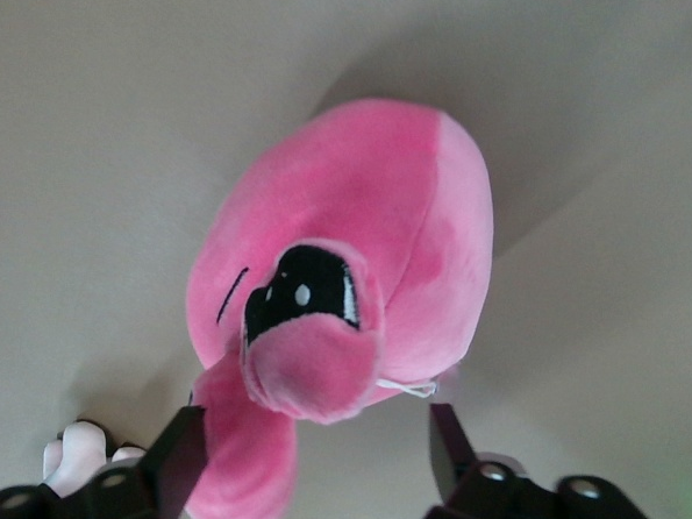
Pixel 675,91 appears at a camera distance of 0.24 m.
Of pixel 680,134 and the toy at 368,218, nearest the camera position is the toy at 368,218.
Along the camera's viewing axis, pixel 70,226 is 0.34 m out.
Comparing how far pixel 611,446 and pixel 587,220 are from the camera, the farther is pixel 611,446.
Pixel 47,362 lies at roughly 0.43 m from the camera.
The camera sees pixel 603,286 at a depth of 0.31 m.
